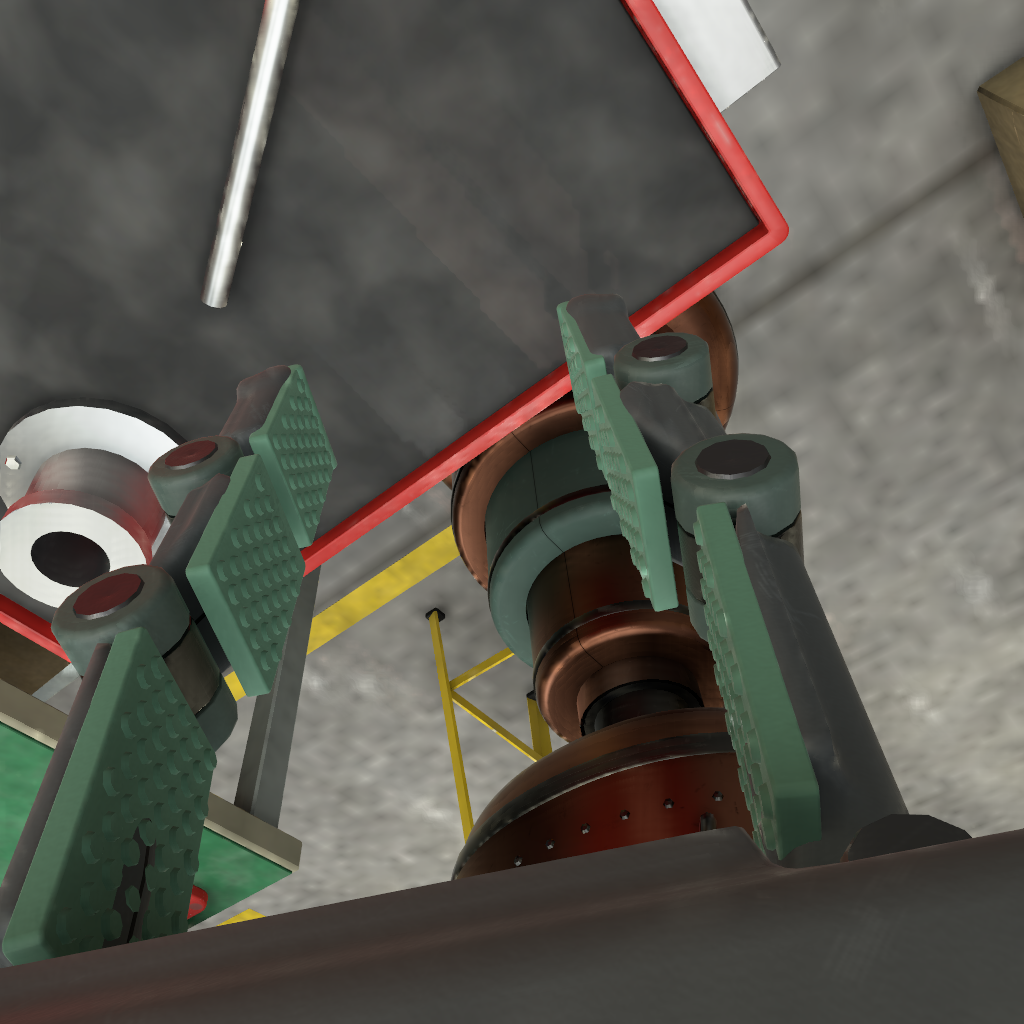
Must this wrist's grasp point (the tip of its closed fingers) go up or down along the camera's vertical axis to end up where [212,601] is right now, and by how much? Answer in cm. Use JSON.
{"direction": "down", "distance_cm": 2.8}

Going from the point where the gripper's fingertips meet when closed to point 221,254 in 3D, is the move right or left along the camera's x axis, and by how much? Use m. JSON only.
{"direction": "left", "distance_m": 0.110}

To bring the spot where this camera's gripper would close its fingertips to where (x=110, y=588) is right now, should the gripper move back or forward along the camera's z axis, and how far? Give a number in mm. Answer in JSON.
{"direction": "back", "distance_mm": 52}

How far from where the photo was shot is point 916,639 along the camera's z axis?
201.1cm

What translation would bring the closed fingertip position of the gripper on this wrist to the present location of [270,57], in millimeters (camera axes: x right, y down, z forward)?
(-77, -153, 160)

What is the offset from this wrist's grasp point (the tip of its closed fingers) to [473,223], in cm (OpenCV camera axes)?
(-0.3, -11.0, 21.7)

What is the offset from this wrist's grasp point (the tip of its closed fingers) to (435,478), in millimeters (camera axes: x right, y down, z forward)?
(-26, -2, 289)

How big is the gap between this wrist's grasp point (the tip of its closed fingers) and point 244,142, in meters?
0.239

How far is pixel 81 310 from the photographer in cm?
40.1

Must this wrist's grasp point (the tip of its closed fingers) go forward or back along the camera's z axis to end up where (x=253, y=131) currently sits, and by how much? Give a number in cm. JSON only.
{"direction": "forward", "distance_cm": 17.7}

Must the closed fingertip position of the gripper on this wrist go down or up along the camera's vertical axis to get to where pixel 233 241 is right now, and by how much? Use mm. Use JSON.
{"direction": "up", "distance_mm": 98}

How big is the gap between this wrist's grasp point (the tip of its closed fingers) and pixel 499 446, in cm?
88.7

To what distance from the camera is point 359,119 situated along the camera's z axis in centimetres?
35.8

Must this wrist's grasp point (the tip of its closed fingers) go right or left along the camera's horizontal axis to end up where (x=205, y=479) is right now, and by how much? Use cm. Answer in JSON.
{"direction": "left", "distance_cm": 3.7}

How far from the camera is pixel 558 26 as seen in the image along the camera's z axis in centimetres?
34.1

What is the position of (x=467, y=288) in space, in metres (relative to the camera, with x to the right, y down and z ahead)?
(-0.020, -0.102, 0.405)

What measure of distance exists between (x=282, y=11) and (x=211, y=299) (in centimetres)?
12.2

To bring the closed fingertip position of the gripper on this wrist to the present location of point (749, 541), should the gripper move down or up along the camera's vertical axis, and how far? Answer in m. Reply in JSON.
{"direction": "down", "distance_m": 0.019}
